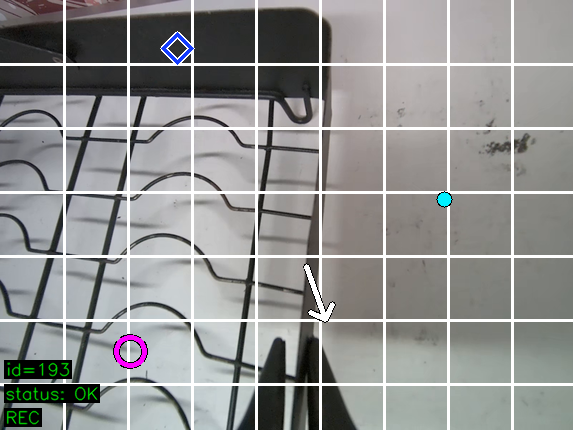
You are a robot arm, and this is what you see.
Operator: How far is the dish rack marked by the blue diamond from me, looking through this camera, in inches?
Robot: Around 5.2 in.
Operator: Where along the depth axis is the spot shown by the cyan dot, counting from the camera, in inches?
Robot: Around 5.4 in.
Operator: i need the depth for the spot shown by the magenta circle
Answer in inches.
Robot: Around 5.7 in.
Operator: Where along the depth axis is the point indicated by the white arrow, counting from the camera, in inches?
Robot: Around 5.3 in.
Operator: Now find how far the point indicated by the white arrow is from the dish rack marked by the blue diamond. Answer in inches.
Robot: Around 6.3 in.
